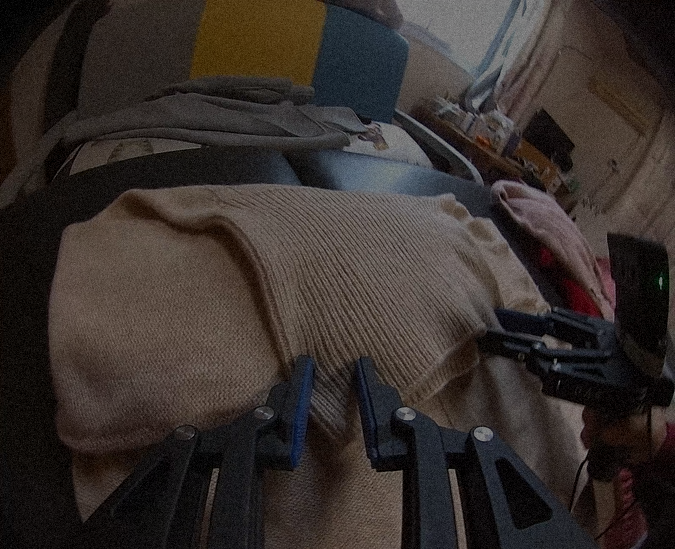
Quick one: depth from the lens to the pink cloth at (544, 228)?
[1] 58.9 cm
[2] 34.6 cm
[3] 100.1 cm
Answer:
2
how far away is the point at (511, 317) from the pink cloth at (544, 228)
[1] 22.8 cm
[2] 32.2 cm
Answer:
2
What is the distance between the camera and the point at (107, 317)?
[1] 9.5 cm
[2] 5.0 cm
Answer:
1
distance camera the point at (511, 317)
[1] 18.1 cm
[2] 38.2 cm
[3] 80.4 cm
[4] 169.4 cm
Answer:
1
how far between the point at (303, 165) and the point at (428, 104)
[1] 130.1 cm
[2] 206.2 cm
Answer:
1
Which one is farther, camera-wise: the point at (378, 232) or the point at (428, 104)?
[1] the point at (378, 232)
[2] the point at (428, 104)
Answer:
2
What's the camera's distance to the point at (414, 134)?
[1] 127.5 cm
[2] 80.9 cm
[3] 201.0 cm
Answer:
2
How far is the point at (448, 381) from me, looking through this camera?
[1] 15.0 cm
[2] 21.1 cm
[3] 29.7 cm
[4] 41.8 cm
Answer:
1
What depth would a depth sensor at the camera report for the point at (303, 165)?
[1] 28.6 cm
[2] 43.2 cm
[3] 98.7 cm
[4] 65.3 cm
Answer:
1
